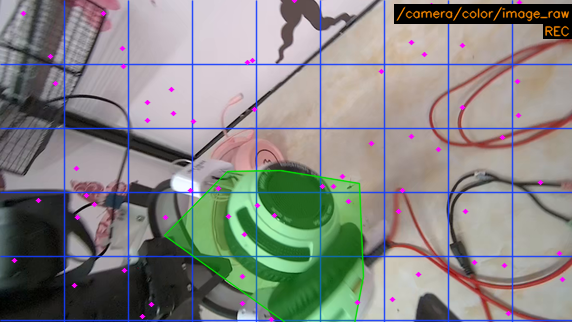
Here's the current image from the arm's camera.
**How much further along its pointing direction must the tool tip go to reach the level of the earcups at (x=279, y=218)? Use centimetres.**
7.3

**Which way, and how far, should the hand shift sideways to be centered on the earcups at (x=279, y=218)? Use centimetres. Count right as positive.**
-1.6

